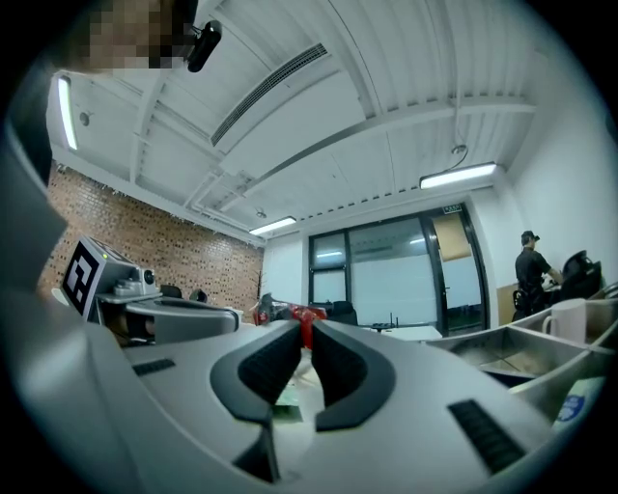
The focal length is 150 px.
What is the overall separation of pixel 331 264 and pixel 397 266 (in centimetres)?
136.5

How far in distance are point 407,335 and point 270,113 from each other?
3.167 m

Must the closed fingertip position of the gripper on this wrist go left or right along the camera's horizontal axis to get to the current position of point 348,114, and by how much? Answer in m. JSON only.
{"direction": "right", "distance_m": 0.349}

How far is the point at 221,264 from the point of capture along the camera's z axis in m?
3.177

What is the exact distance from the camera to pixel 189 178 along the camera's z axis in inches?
72.89

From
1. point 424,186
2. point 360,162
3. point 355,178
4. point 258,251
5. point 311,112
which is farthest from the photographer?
point 258,251

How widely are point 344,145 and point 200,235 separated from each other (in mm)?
3285

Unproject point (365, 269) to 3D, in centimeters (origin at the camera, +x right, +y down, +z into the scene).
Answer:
(116.1, 47.6, 281.1)

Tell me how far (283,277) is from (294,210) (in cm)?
164.6

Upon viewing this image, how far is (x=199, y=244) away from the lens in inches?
110.16

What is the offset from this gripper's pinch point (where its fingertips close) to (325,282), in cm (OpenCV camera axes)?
(40.3, 74.9, 305.8)

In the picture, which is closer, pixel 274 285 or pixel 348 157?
pixel 348 157

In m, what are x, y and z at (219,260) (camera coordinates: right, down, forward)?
(-2.102, 0.353, 3.151)

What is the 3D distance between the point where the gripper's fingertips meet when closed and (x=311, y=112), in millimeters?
1461

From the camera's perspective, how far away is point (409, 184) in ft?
7.130

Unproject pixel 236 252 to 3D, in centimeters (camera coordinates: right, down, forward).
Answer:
(-186.1, 15.8, 354.3)

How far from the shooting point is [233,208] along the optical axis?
289.0cm

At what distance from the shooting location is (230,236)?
11.404ft

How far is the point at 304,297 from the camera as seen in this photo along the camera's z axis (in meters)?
3.230

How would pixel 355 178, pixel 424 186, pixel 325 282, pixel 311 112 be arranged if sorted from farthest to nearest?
pixel 325 282 → pixel 355 178 → pixel 424 186 → pixel 311 112

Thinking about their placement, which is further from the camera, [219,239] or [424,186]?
[219,239]

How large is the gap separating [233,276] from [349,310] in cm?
286.6

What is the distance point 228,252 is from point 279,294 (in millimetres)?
1662

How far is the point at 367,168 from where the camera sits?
1944 millimetres

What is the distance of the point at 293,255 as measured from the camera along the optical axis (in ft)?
11.732

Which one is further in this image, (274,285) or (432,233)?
(274,285)

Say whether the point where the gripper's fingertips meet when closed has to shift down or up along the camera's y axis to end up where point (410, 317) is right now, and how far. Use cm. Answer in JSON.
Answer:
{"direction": "down", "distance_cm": 123.7}
